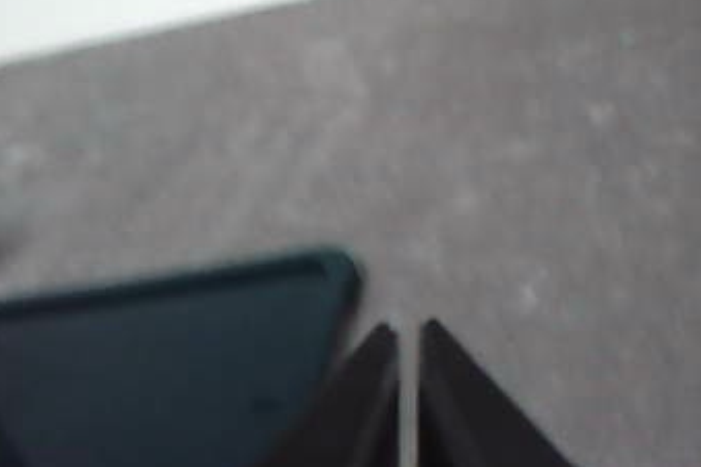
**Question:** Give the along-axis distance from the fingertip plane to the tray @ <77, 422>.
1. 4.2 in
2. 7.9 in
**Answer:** 2. 7.9 in

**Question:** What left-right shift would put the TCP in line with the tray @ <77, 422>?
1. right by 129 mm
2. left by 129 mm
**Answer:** 2. left by 129 mm

